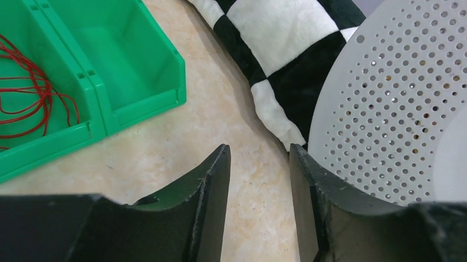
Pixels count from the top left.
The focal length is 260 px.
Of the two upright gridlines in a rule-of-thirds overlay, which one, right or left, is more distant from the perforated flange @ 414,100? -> left
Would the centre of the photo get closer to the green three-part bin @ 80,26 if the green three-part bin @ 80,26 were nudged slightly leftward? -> no
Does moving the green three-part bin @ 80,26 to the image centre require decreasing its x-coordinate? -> no
